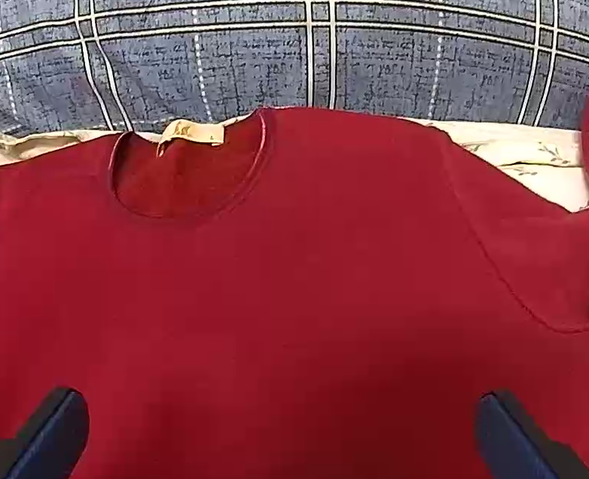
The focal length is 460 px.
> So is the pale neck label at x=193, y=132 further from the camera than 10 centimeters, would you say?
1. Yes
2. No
1
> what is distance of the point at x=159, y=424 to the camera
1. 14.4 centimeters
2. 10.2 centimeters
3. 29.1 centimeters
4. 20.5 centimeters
1
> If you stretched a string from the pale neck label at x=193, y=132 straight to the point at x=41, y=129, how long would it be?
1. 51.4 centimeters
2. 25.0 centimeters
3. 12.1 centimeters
3
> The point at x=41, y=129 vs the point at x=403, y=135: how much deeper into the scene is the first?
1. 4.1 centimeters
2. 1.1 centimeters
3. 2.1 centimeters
1
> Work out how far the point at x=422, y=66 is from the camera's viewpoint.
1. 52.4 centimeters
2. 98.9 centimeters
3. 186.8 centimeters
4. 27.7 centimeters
4
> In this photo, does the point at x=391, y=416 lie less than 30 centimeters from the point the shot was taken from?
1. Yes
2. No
1
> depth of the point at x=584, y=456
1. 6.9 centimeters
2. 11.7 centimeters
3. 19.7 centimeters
2
